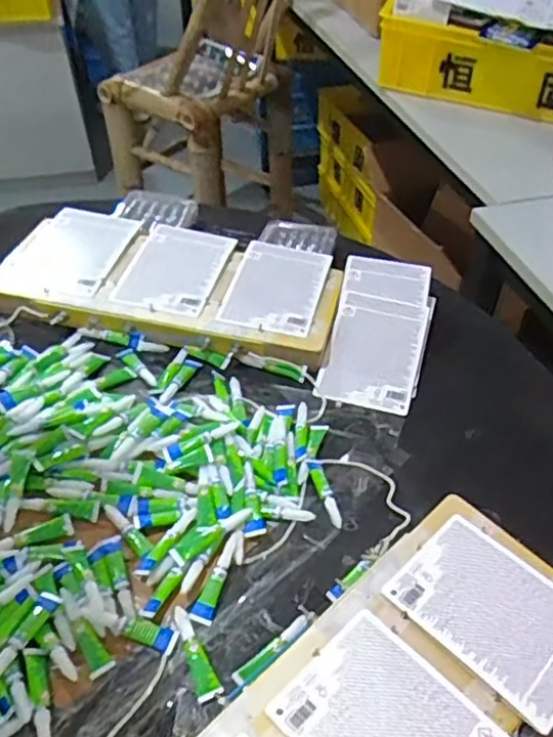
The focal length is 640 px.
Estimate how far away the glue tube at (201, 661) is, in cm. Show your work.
Edge pixels: (180, 606), (211, 700)
True size ≈ 8.4 cm
Apparent size = √((211 − 180)² + (700 − 606)²) = 99 px
Distance = focal length × true size / apparent size = 640 × 8.4 / 99 = 54.3 cm
